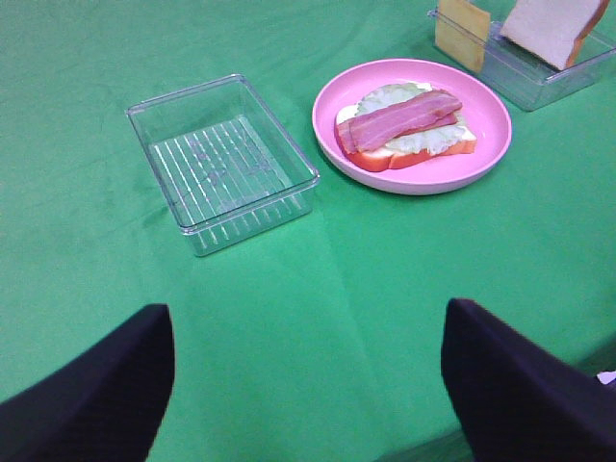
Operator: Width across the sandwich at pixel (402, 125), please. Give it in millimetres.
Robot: About 141 millimetres across.
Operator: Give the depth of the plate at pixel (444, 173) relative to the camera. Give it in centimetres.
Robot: Its depth is about 49.4 centimetres.
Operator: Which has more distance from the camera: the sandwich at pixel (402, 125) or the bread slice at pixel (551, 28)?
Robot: The bread slice.
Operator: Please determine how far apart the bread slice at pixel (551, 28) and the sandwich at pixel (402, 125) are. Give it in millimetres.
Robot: Straight line: 269 millimetres.
